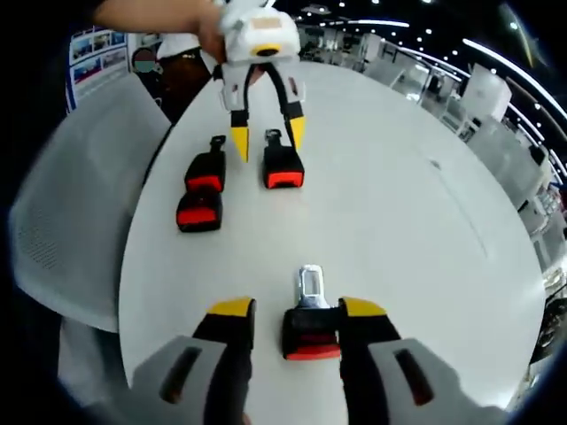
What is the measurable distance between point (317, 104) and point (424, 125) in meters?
0.478

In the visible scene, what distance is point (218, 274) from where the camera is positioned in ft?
0.555

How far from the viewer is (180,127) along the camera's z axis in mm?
346

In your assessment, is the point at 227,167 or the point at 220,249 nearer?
the point at 220,249

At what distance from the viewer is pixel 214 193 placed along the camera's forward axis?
0.653ft

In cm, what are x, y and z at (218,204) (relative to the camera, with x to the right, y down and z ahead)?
(-7.8, -1.3, 19.4)

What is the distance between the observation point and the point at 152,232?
7.33 inches

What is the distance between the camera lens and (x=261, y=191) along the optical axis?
0.780 feet

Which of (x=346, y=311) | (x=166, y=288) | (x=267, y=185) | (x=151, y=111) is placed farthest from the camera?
(x=151, y=111)

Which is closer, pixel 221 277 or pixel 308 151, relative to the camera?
pixel 221 277

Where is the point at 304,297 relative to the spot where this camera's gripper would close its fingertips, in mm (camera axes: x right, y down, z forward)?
(9, 11, 32)

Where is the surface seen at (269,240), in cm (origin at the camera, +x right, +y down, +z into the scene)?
(-2.1, 2.6, 19.7)

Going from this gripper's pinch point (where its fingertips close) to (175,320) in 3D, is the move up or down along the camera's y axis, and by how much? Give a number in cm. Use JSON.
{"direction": "down", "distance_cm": 3.8}

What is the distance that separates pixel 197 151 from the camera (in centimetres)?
28.6

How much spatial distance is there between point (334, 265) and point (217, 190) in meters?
0.159

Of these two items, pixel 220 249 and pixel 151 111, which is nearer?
pixel 220 249

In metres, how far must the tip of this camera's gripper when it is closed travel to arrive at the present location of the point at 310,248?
0.077

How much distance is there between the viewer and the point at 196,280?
0.162 m

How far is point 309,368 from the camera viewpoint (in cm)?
12.3

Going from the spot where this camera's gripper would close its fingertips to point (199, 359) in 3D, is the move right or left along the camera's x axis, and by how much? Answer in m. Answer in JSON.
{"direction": "left", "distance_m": 0.036}

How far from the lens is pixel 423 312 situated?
0.503ft

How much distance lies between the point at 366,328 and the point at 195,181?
220 millimetres

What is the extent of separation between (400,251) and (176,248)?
10.35 inches

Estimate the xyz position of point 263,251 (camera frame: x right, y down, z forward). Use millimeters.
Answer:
(-27, 36, 189)

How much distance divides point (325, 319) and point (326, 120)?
0.406 metres

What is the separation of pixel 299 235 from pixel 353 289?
8.2 centimetres

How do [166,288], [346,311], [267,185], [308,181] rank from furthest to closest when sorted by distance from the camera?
[308,181]
[267,185]
[166,288]
[346,311]
